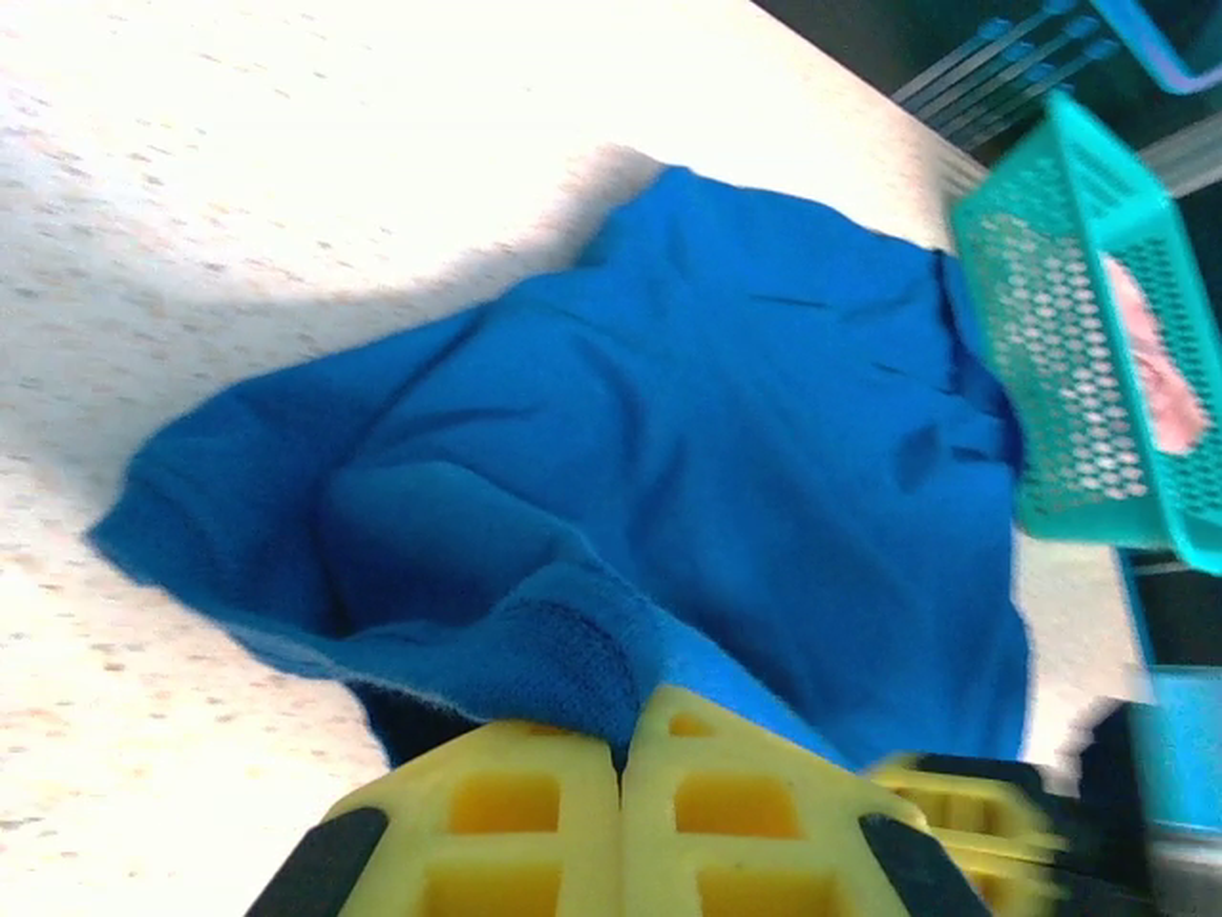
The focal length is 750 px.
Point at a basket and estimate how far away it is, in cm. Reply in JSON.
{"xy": [1070, 365], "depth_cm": 51.3}
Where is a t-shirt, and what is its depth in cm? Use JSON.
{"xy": [573, 648], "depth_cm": 7.9}
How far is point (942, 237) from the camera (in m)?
0.599
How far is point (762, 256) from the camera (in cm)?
40.0
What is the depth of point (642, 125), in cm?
39.8
